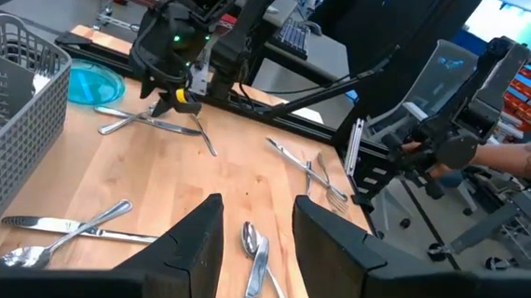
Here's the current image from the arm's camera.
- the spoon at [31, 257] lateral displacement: left 23.6 centimeters
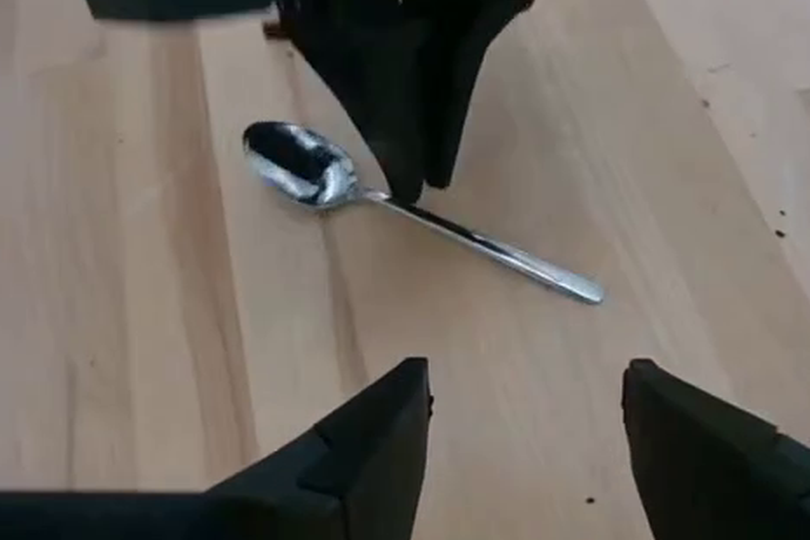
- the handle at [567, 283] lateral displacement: right 2.8 centimeters
